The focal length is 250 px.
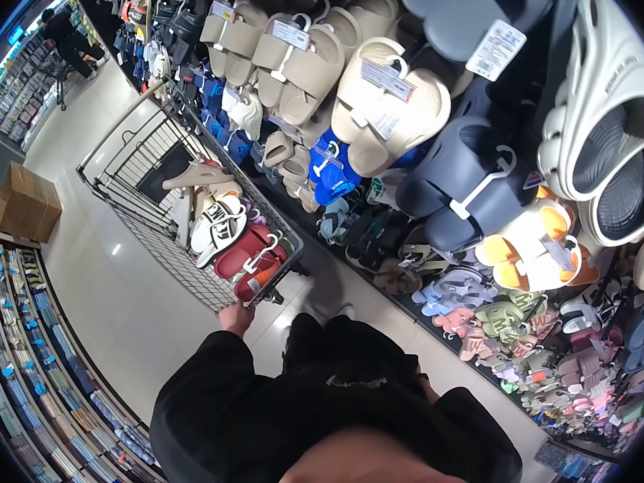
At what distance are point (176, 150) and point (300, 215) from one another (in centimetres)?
77.4

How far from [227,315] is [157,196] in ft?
1.99

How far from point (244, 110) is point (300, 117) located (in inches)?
14.42

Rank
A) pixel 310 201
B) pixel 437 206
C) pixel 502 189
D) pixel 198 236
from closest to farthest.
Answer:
pixel 502 189
pixel 437 206
pixel 198 236
pixel 310 201

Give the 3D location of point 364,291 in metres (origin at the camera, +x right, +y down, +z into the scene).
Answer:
(0.260, 0.306, 1.476)

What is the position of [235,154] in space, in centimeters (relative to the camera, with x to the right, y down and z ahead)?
(-43.1, -43.1, 112.5)

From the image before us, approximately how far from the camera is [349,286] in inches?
58.61

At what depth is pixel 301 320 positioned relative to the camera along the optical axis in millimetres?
982

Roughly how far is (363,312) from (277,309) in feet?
1.71

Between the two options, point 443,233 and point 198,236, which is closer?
point 443,233

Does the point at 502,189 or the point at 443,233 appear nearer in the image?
the point at 502,189

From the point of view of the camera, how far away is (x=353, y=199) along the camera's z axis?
3.470 ft

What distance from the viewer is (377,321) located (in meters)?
1.48

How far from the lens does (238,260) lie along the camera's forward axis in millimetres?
783

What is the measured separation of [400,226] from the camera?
0.86 metres

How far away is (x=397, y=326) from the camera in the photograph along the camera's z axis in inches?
59.29

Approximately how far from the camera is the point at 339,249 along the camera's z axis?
56.05 inches

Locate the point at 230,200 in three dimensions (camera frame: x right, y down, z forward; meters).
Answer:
(-0.345, -0.156, 0.879)

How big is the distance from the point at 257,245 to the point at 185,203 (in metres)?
0.33

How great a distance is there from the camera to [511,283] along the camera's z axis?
1.607ft

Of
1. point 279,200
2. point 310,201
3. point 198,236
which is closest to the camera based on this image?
point 198,236

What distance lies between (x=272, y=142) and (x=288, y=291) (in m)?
0.89
